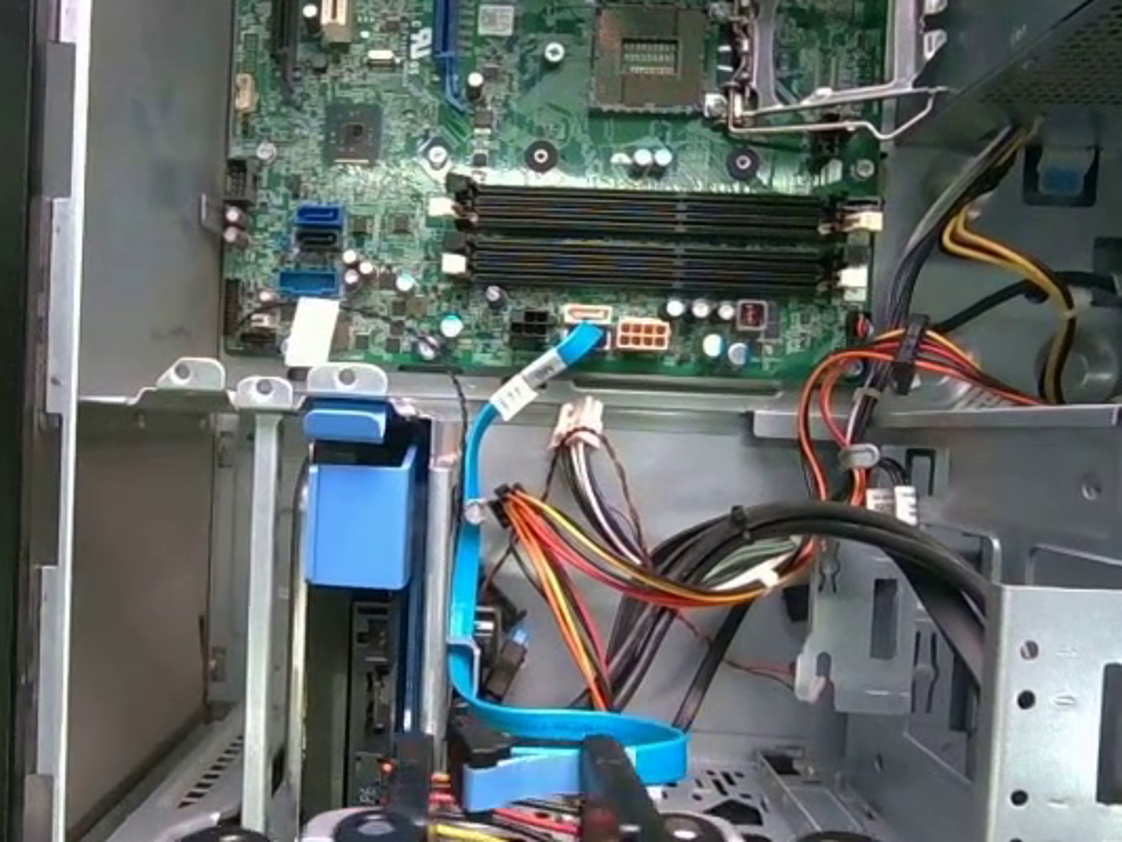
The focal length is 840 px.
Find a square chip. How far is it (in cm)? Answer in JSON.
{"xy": [649, 59], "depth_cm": 31.2}
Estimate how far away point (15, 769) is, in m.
0.171
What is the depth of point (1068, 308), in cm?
25.9
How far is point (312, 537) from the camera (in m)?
0.180
